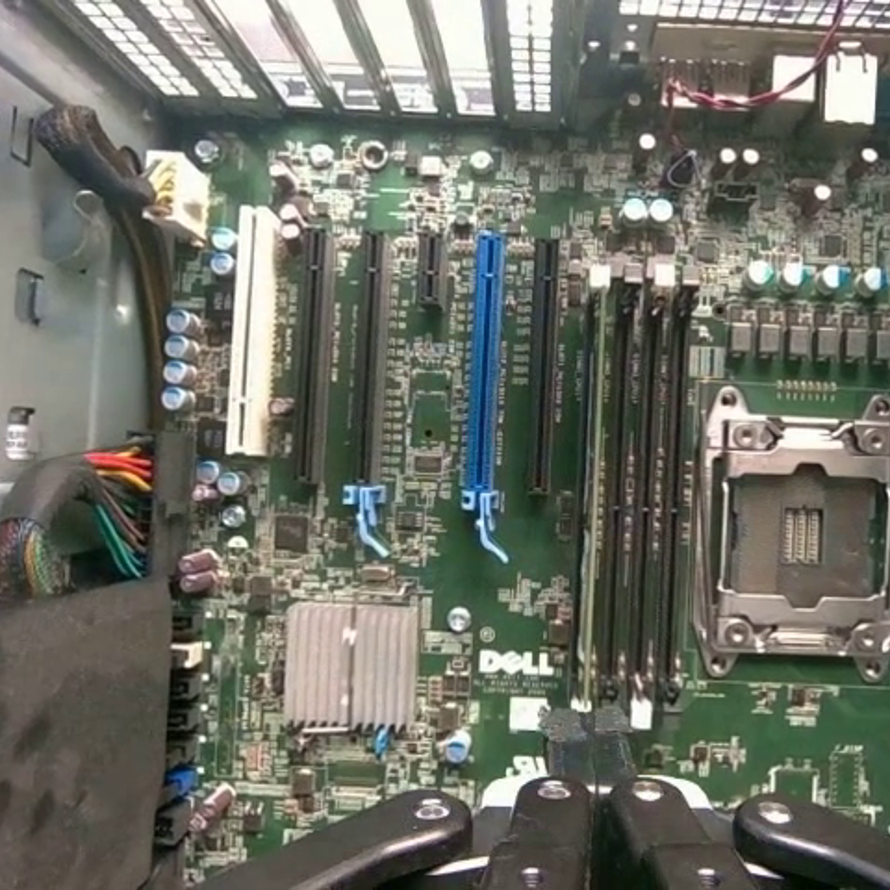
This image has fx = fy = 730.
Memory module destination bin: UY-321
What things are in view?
Motherboard, heatsink, expansion slots, memory slots, processor socket, cables, gripper
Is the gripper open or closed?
The gripper is closed, with its fingertips together.
How far off is the silver heatsink at pixel x=351, y=661 from whoever took this picture? (in centimeters) Return JSON.
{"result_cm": 25.6}
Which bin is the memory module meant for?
UY-321
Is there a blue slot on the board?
Yes, there is a blue slot on the board.
The silver heatsink at pixel x=351, y=661 less wide than 3.3 cm? Return JSON.
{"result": false}
